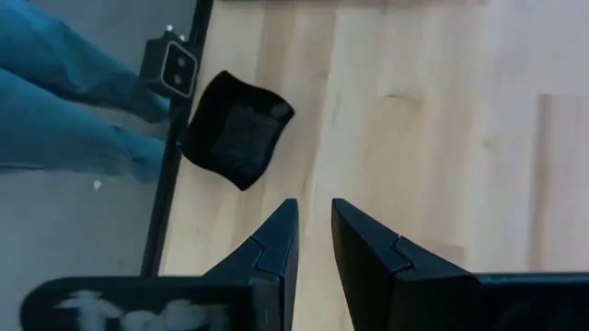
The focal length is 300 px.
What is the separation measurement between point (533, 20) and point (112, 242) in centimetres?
140.3

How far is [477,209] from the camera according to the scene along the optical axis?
24.5 cm

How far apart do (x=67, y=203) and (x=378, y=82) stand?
146.2cm

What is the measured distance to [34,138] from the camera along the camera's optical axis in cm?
57.3

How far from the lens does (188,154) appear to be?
276 millimetres

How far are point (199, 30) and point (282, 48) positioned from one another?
101 millimetres

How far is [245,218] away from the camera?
28.9 cm

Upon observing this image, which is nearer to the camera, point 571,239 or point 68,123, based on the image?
point 571,239

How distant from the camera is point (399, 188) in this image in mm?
261

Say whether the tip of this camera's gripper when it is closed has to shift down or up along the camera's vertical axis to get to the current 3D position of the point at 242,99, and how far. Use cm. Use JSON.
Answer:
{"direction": "up", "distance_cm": 8.0}

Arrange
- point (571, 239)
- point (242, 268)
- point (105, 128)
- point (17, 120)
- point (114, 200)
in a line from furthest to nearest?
point (114, 200) > point (105, 128) > point (17, 120) > point (571, 239) > point (242, 268)

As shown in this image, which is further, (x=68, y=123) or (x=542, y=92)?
(x=68, y=123)

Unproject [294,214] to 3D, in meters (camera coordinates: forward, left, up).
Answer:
(0.093, -0.001, -0.016)

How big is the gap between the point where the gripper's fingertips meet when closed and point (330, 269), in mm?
173

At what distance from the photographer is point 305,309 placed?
0.264 meters

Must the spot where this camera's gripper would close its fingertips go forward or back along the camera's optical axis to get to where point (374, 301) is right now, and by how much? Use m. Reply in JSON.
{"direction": "back", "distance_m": 0.037}

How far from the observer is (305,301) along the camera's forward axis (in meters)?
0.265

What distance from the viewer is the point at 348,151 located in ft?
0.905

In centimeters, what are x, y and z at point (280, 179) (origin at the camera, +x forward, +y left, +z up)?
(28.7, 1.2, -1.5)

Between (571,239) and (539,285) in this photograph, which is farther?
(571,239)

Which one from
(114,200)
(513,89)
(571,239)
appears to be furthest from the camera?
(114,200)

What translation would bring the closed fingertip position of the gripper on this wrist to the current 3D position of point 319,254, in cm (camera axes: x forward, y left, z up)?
(15.9, -1.3, -6.2)

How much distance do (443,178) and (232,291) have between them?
258 mm

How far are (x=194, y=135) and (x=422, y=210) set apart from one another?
0.708ft

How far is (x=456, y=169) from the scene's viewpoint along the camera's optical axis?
0.253 m

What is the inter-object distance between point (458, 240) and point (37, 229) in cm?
163.4

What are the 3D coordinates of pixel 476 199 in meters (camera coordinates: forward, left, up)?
(0.247, -0.151, -0.030)
